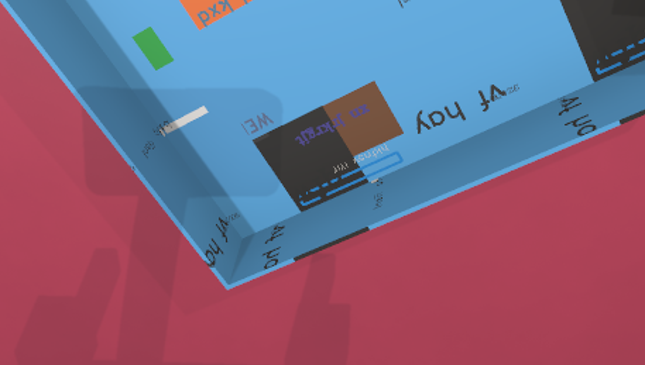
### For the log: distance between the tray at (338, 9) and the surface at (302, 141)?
8.0 centimetres

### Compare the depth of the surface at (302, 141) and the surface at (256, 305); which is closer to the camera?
the surface at (302, 141)

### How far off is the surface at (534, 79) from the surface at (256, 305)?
22.9 centimetres

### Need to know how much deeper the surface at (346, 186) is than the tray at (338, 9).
5.4 centimetres

